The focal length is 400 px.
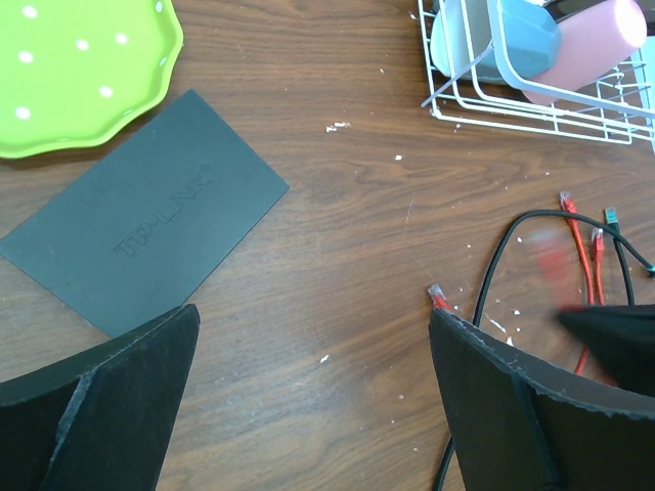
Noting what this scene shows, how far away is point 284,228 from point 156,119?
0.400ft

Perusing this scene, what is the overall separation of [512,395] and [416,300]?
0.300 meters

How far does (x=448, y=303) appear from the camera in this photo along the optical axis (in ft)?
1.300

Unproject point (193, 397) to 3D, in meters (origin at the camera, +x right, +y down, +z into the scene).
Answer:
(-0.099, 0.105, 0.279)

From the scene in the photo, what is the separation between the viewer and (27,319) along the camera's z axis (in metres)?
0.242

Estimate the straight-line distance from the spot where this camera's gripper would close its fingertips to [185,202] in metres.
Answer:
0.163

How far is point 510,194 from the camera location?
46.1 centimetres

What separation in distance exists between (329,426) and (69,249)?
228 millimetres

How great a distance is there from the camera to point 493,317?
1.386ft

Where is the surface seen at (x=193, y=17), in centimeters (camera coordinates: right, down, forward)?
(-11.2, -18.5, 31.6)

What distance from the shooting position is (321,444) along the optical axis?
0.317 metres

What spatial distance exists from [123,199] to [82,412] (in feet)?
0.669

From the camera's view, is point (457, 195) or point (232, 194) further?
point (457, 195)

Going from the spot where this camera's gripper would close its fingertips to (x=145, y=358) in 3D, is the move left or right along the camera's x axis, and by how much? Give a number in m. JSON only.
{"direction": "left", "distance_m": 0.042}

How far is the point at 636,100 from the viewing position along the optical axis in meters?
0.618

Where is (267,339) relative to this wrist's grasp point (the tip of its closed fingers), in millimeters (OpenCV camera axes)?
(-43, 46, 160)

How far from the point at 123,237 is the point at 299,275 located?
13.3 cm

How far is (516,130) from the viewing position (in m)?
0.483

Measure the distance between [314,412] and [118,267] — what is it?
0.183 meters

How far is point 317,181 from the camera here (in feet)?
1.140

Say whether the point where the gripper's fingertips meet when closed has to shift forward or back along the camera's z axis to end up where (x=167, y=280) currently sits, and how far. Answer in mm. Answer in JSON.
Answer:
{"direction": "forward", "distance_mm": 111}

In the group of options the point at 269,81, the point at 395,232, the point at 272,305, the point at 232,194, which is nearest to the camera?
the point at 232,194

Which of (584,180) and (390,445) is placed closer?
(390,445)

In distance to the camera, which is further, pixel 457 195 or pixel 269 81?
pixel 457 195

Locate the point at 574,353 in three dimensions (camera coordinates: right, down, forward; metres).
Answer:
(0.291, 0.127, 0.477)

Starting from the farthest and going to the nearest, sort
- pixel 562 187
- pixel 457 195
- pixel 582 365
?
pixel 562 187, pixel 582 365, pixel 457 195

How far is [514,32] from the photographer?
13.57 inches
